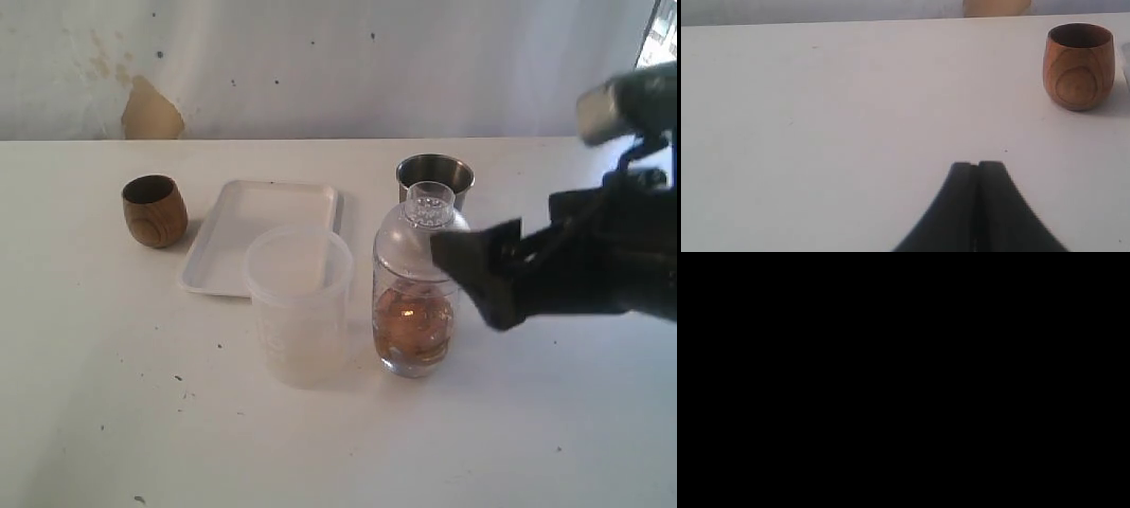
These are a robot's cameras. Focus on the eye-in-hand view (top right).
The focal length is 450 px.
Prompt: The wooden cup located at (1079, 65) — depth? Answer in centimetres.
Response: Seen from the camera, the wooden cup located at (1079, 65) lies at a depth of 38.8 centimetres.

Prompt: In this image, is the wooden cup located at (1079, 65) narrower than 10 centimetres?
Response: yes

